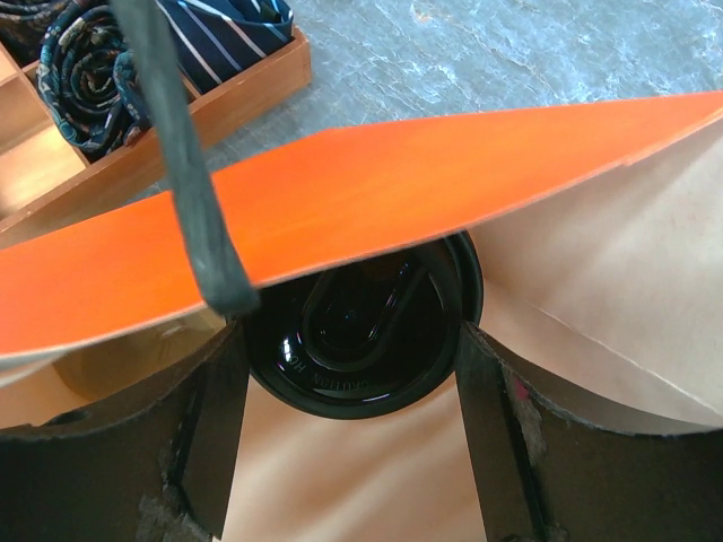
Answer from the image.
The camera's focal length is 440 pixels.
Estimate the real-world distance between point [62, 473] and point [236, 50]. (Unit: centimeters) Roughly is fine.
30 centimeters
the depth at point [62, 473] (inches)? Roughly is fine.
About 2 inches from the camera.
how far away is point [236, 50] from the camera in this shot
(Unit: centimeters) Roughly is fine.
About 29 centimeters.
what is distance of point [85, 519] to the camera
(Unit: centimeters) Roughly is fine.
It's about 6 centimeters away.
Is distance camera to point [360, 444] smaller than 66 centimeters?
yep
